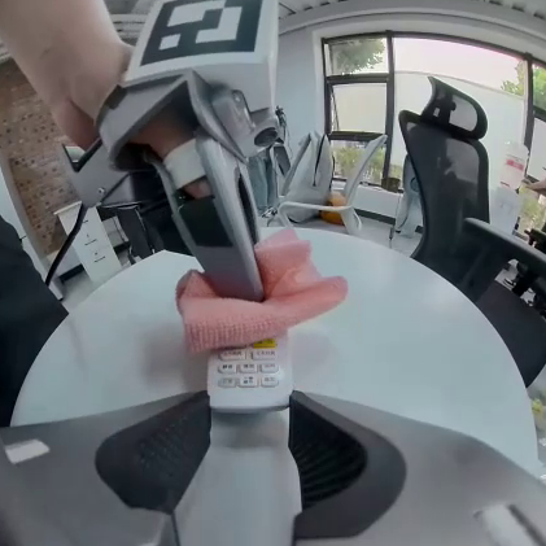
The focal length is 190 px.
(1) How wide does the white remote control at <248, 368> measure (millimeters)?
Solution: 44 mm
(2) Seen from the camera, which is farther off, the white remote control at <248, 368> or the pink cloth at <256, 301>?
Solution: The pink cloth
